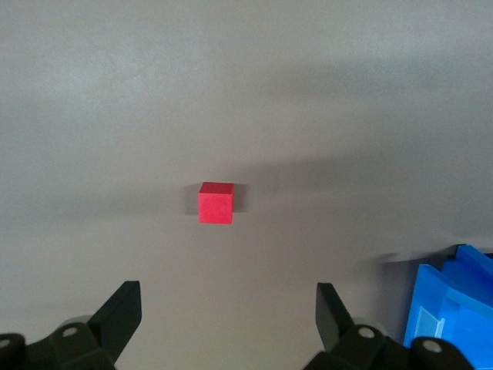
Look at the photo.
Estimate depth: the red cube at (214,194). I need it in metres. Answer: 0.290 metres
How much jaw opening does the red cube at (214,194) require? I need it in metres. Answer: 0.034 metres
